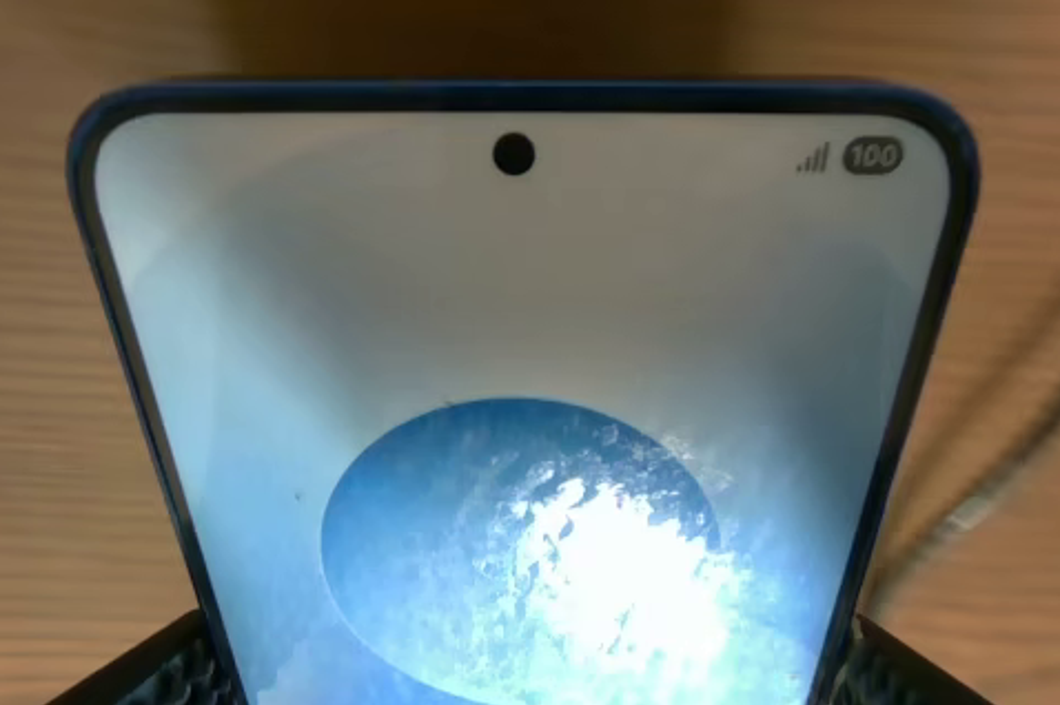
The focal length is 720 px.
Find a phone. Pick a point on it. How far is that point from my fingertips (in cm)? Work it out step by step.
Where the fingertips would meet: pixel (524, 654), depth ≈ 9.5 cm
Phone: pixel (522, 318), depth ≈ 6.7 cm
Forward = object depth - fingertip depth = 6.7 - 9.5 = -2.8 cm
Right of the fingertips ≈ 0.0 cm
Down from the fingertips ≈ -4.1 cm
Straight-line distance = sqrt(forward^2 + right^2 + down^2) = sqrt((-2.8)^2 + 0.0^2 + (-4.1)^2) = 5.0 cm
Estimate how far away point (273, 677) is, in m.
0.089
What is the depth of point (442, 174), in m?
0.060
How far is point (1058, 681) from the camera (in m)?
0.223
